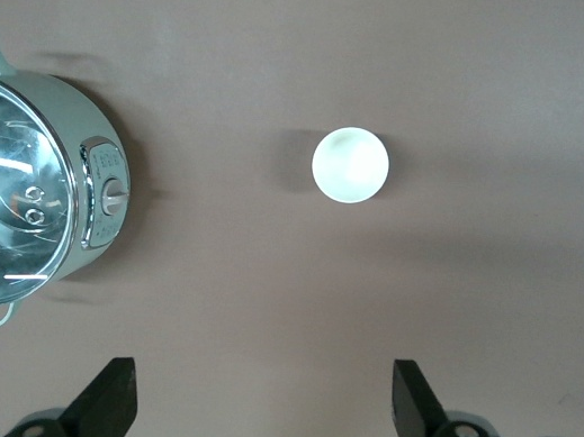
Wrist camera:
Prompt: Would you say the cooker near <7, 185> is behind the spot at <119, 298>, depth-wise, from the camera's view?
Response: no

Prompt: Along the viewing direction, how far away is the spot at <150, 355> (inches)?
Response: 24 in

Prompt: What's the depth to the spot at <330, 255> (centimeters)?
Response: 55 cm

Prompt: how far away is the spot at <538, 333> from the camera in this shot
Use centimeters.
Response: 56 cm

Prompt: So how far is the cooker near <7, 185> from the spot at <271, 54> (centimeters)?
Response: 34 cm

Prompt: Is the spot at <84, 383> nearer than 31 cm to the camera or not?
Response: no

